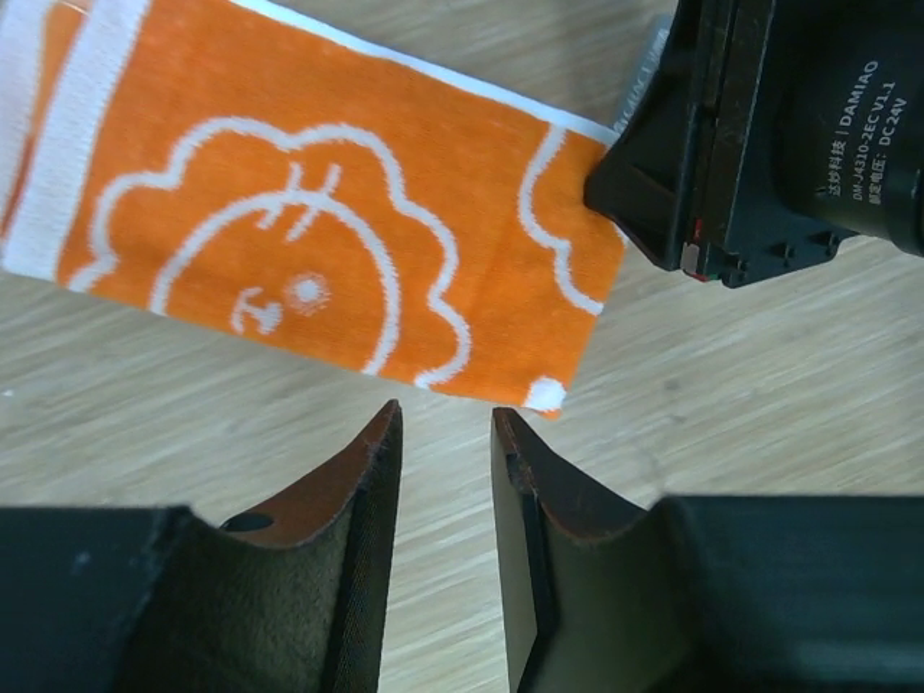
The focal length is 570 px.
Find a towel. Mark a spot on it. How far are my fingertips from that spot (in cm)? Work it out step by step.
Where the fingertips would meet: at (450, 419), depth ≈ 14.9 cm
Towel: at (241, 169), depth ≈ 22.7 cm
Forward = object depth - fingertip depth = 22.7 - 14.9 = 7.8 cm
Right of the fingertips ≈ -8.6 cm
Down from the fingertips ≈ -9.1 cm
Distance = √(forward² + right² + down²) = √(7.8² + (-8.6)² + (-9.1)²) = 14.8 cm
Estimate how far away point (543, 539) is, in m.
0.065
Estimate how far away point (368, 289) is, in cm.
24.3
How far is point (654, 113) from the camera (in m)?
0.194
